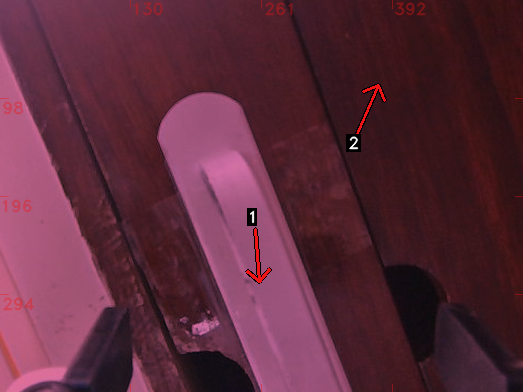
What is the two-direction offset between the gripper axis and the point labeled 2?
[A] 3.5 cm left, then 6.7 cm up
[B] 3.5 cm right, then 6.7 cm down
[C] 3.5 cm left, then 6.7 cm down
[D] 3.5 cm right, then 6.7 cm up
[D]
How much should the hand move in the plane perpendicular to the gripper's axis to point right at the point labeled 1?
0.7 cm left, then 1.4 cm up
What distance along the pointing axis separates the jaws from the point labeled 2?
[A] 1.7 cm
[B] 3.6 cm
[B]
